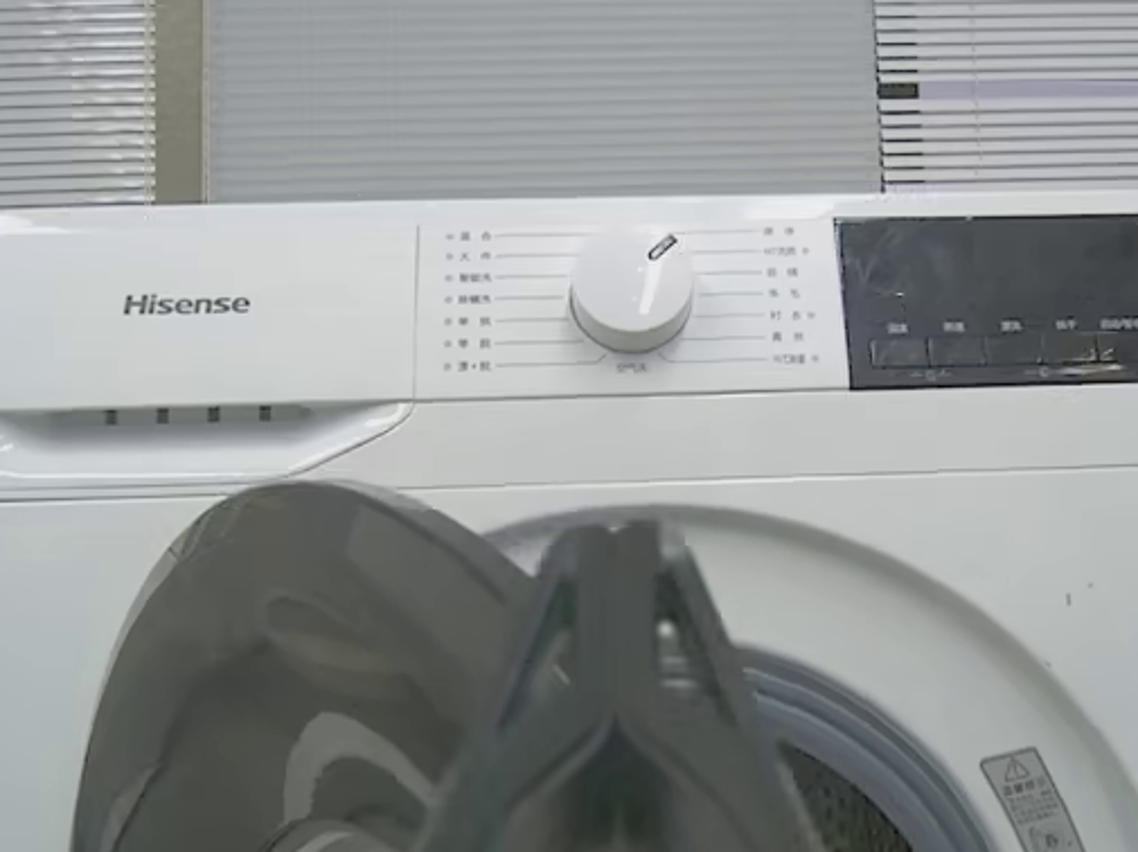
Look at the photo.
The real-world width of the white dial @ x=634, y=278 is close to 55 mm.
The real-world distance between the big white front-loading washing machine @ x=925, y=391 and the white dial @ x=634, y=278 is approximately 143 mm.
